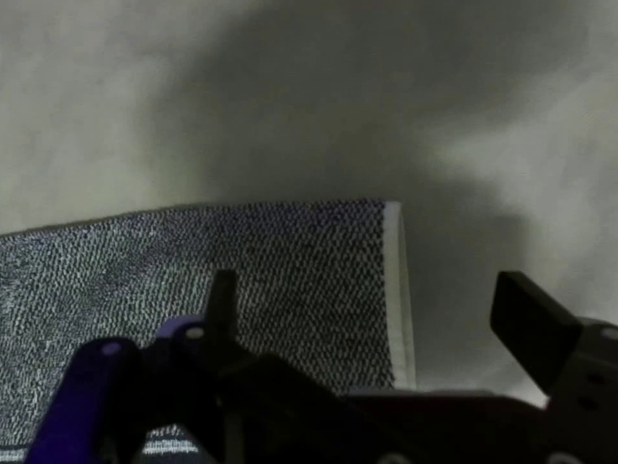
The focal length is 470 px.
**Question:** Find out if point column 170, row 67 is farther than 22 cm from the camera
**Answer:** yes

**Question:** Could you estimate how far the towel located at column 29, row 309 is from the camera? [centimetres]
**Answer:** 27.6 cm

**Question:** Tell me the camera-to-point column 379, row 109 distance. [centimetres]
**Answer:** 26.3 cm

